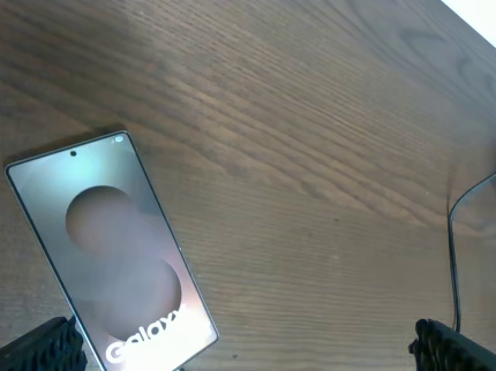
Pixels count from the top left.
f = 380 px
If you want to line up with the phone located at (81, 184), is it a left or a right move? Answer: left
Along the approach direction, how far is the phone past the fingertips? Answer: 14.6 centimeters
